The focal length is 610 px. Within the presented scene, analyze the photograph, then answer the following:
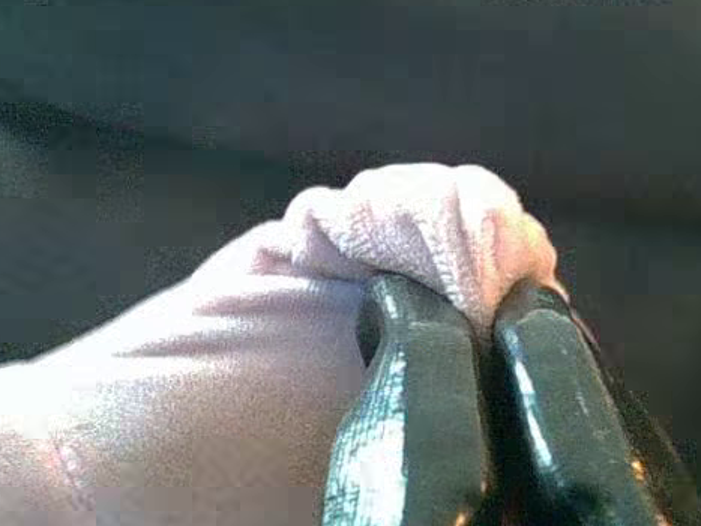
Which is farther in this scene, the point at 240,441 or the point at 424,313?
the point at 240,441

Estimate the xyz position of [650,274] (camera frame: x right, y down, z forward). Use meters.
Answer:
(0.206, 0.007, 0.404)

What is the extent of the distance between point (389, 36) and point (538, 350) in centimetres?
34.8

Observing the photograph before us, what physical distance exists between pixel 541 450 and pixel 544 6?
14.26 inches

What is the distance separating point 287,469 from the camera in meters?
0.095

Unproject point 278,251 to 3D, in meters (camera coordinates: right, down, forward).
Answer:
(-0.013, -0.002, 0.107)

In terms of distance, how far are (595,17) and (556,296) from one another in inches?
13.25

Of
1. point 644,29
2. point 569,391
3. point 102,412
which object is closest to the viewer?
point 569,391

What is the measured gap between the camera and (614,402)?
0.198ft

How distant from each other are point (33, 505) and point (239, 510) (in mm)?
32

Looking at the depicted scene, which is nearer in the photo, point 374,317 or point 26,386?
point 374,317

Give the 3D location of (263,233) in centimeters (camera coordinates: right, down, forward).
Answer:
(-1.6, -0.5, 11.1)

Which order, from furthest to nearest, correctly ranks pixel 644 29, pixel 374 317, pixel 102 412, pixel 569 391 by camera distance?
pixel 644 29
pixel 102 412
pixel 374 317
pixel 569 391

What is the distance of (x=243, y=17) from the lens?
0.395 m

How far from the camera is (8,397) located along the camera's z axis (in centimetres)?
10.8

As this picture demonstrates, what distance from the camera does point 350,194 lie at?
0.320 feet

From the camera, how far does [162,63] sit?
423 mm

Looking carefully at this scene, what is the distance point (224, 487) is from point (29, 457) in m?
0.032

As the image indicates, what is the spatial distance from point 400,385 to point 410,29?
35.3 centimetres

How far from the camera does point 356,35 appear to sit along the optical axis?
0.383 metres

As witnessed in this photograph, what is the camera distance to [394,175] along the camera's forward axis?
3.76 inches

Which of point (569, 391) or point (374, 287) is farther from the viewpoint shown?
point (374, 287)

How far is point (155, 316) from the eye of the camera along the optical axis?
11.1 centimetres
